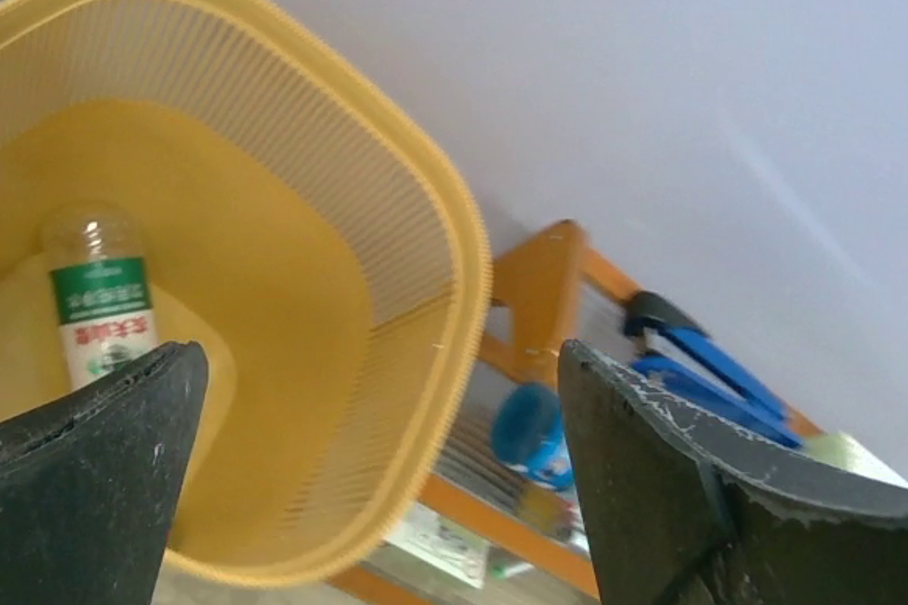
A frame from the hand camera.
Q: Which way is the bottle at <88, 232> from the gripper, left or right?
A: Pretty sure it's left.
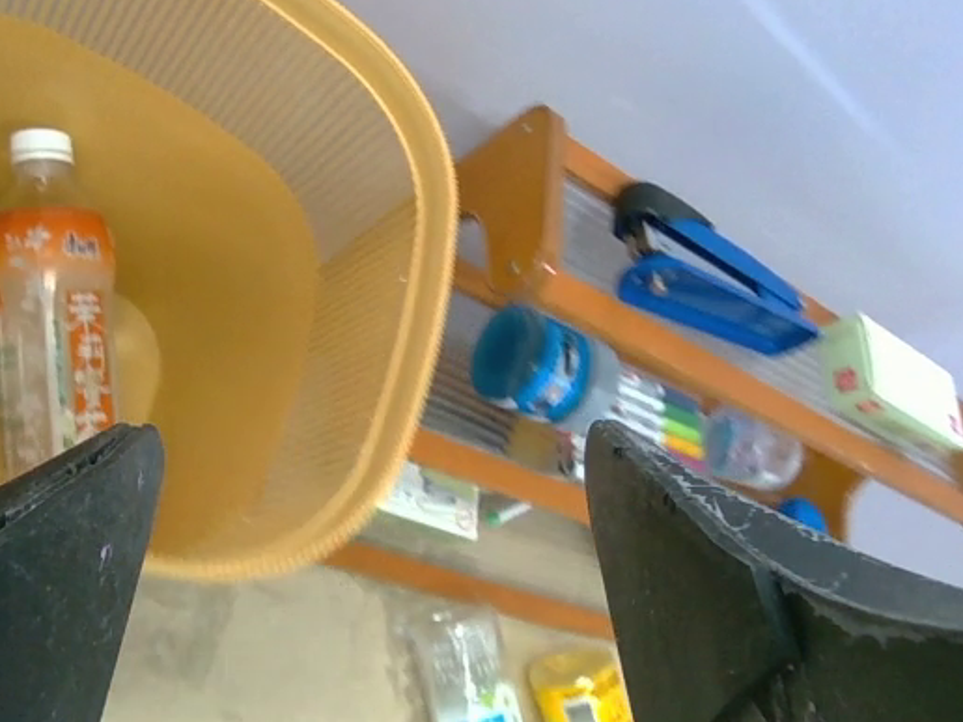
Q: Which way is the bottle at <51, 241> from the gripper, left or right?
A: Pretty sure it's left.
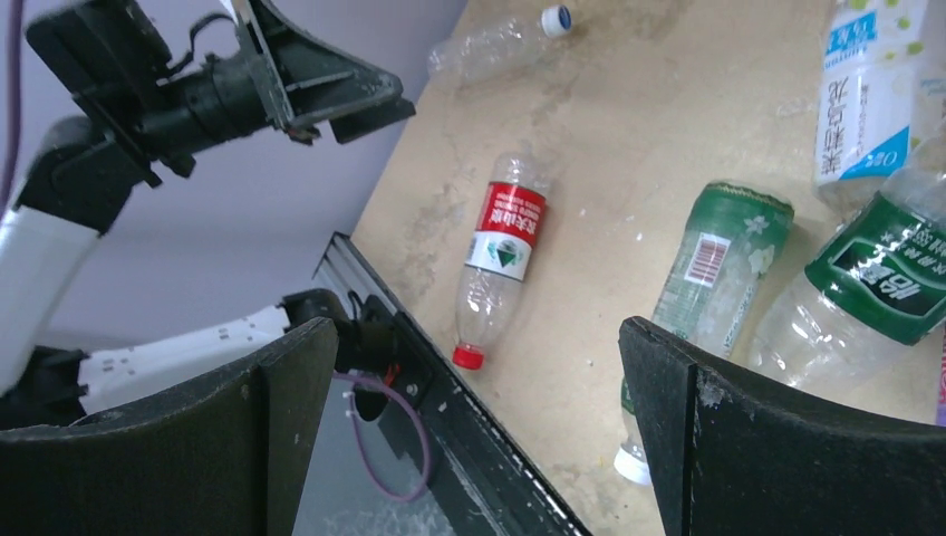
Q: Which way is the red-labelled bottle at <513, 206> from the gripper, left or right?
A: Pretty sure it's right.
